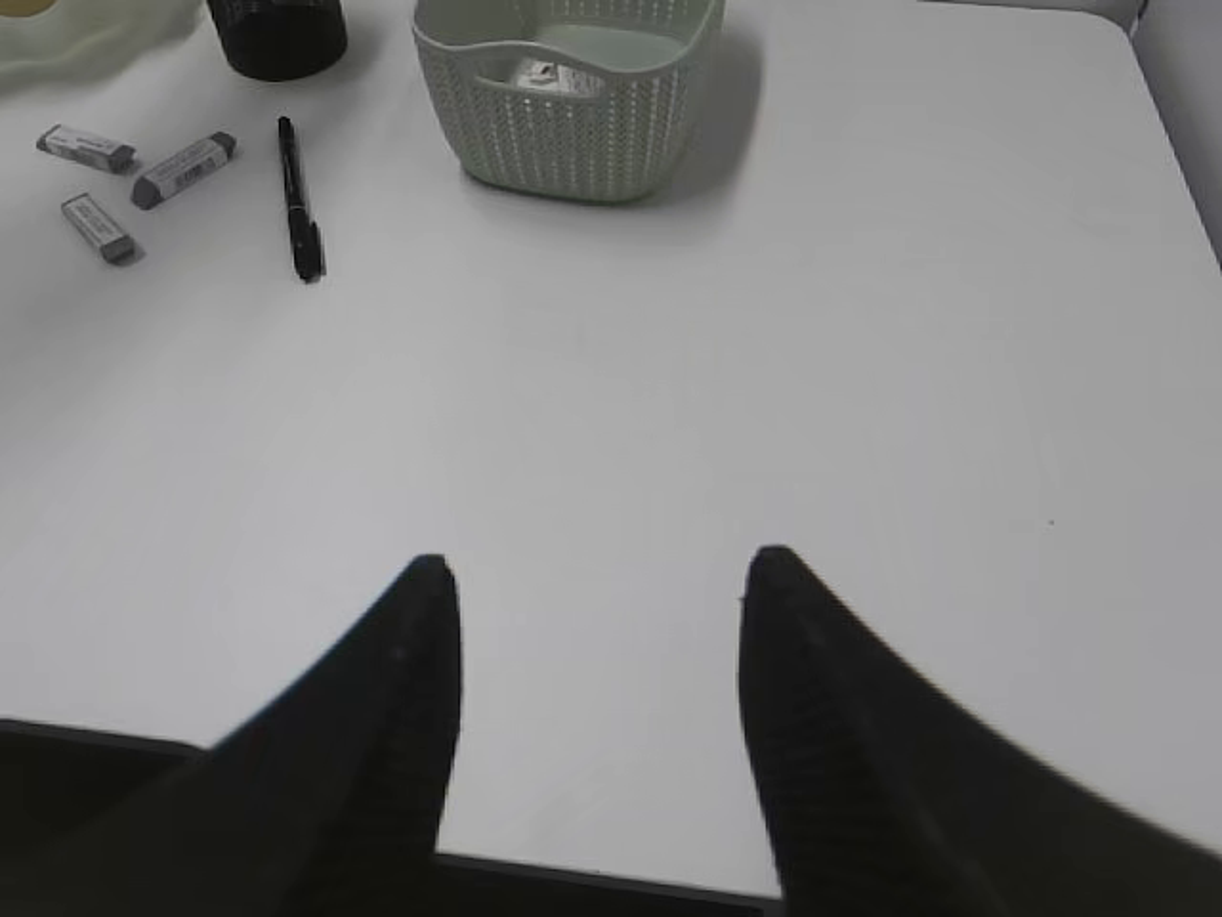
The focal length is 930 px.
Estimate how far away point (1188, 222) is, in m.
0.506
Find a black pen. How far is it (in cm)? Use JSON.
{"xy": [302, 230], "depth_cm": 49.0}
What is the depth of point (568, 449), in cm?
41.1
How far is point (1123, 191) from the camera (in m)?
0.521
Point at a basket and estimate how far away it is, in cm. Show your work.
Position in the image: (562, 96)
Opposite edges: (432, 101), (699, 101)
Apparent size = 699 - 432 = 267 px
True size: about 13.8 cm
Depth = focal length * true size / apparent size = 930 * 13.8 / 267 = 48.1 cm
